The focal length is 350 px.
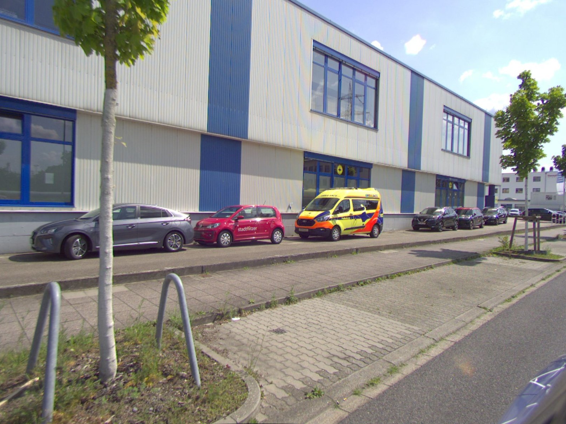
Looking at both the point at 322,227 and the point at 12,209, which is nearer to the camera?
the point at 12,209

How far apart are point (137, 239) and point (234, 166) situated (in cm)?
593

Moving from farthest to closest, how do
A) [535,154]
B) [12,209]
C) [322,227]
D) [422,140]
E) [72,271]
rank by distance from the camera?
[422,140]
[322,227]
[535,154]
[12,209]
[72,271]

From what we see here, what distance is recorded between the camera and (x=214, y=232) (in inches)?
458

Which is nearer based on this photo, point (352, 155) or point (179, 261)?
point (179, 261)

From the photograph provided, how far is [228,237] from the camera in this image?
11.9m

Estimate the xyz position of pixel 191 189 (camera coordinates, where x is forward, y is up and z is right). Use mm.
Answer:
(13211, 830, -3510)

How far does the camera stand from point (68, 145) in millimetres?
10293

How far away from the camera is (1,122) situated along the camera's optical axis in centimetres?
1377

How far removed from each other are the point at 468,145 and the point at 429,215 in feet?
42.2

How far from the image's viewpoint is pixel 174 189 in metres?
12.7

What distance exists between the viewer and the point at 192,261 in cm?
875

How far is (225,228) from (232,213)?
55 centimetres

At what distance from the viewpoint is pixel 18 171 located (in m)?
9.46

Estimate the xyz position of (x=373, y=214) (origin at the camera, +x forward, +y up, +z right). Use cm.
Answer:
(1755, -13, 441)

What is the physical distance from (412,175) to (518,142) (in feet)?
42.5

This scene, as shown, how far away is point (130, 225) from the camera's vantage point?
31.3 ft

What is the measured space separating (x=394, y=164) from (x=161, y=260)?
1796 cm

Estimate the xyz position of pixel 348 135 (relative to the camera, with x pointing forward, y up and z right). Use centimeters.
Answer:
(1946, 404, 357)

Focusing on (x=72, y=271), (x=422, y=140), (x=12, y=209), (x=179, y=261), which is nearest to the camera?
(x=72, y=271)

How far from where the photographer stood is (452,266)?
9.51m

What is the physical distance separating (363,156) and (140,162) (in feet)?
42.6

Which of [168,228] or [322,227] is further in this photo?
[322,227]
